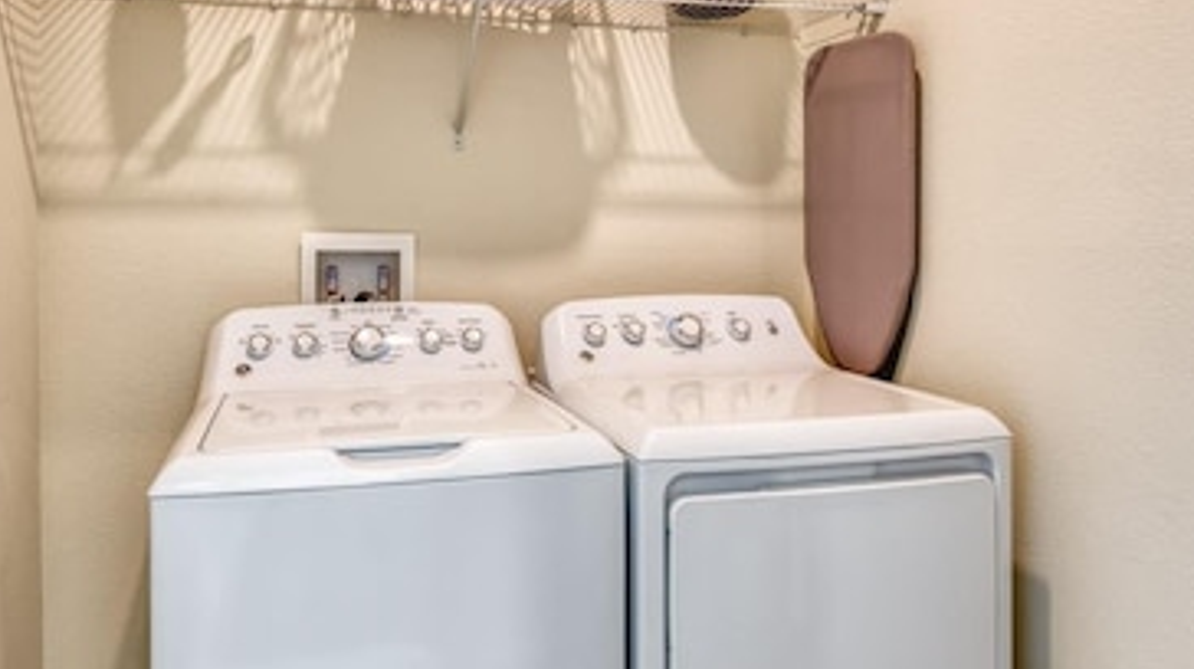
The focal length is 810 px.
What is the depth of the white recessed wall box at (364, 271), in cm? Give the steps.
Opposite edges: (299, 267), (415, 267)
Real size ≈ 26.3 cm
Size in pixels = 415 − 299 = 116 px
Depth = focal length × real size / size in pixels = 810 × 26.3 / 116 = 183.6 cm
